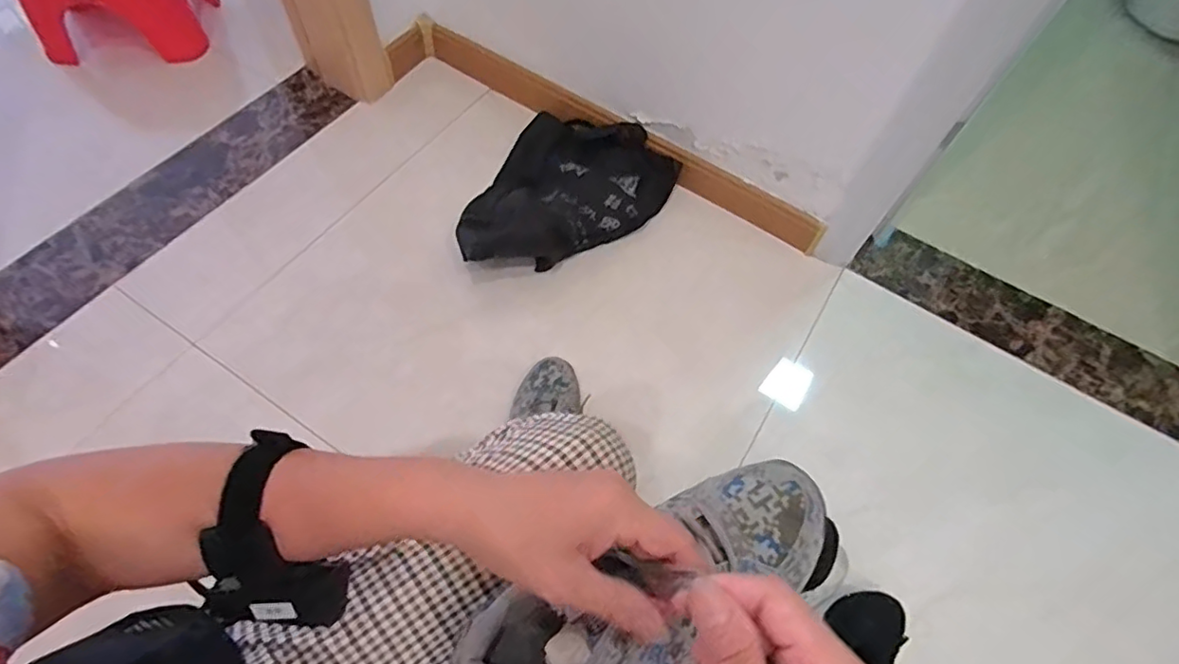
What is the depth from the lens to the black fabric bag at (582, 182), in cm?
104.3
